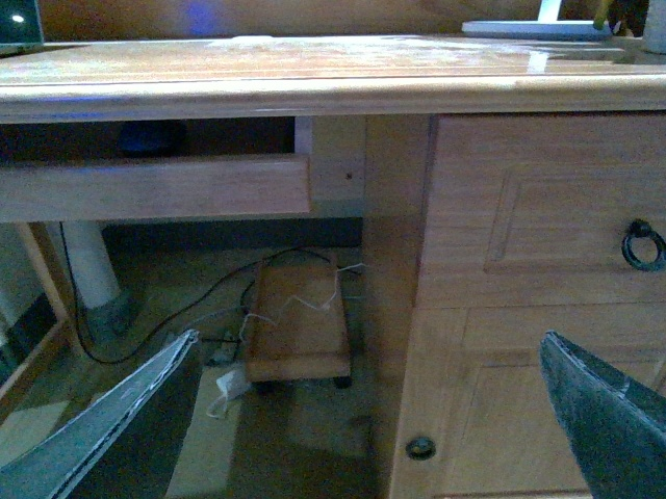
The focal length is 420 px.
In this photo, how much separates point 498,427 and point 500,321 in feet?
0.634

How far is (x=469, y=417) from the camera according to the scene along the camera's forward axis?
0.535 meters

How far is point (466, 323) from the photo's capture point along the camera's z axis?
0.445 metres

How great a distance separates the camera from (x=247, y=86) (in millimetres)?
303

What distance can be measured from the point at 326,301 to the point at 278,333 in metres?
0.173

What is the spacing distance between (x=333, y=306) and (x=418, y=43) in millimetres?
697

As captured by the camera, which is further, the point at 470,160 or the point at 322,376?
the point at 322,376

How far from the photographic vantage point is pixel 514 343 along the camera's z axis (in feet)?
1.521

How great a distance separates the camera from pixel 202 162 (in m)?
0.342

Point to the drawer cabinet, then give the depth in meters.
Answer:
(541,260), 0.401 meters

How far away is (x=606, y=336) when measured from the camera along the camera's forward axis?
1.510ft

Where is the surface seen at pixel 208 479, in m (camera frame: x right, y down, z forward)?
(-0.247, 0.446, 0.813)

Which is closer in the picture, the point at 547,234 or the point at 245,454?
the point at 547,234

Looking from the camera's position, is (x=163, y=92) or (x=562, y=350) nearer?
(x=562, y=350)

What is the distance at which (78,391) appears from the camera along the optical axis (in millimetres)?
1003

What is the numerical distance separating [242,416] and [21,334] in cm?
58.6

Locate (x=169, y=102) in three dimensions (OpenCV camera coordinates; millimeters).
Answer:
(-121, -112, 302)

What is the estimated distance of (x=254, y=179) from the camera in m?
0.351
